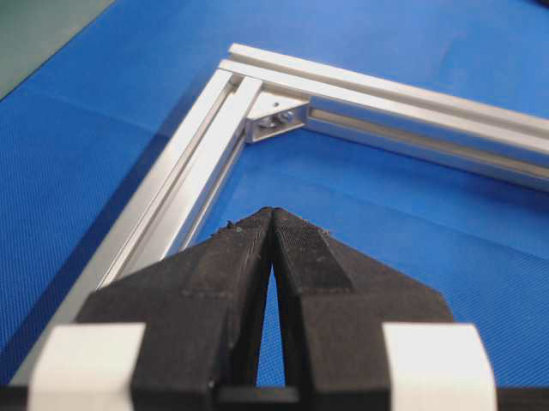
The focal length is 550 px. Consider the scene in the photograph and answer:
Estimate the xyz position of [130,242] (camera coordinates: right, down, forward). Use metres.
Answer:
(-0.049, 0.015, 0.199)

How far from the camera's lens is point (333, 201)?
233mm

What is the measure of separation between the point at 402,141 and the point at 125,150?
12.6 cm

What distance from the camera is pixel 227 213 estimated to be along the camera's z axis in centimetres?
22.6

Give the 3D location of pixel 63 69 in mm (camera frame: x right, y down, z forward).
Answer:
(-106, -70, 287)

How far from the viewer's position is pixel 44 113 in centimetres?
26.6

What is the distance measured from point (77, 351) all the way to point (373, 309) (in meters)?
0.039

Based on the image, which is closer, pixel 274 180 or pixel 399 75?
pixel 274 180

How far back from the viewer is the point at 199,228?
0.712 ft

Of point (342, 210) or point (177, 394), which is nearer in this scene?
point (177, 394)

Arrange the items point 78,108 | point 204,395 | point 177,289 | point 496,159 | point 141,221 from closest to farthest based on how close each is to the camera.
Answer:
point 204,395 < point 177,289 < point 141,221 < point 496,159 < point 78,108

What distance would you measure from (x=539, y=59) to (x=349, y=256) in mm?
253

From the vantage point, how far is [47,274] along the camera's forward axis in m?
0.210

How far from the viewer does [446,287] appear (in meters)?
0.209

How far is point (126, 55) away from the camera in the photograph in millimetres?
296

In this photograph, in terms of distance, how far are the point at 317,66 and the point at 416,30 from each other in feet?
0.304

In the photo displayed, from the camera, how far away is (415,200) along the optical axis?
235 millimetres

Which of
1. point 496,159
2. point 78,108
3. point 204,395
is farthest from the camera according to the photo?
point 78,108

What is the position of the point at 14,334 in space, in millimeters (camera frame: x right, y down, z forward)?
(-89, 47, 194)

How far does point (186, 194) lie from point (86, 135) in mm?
77

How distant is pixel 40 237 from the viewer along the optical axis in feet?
0.722

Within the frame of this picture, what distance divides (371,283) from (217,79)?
18.1 cm

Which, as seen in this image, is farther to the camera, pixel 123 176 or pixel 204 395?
pixel 123 176
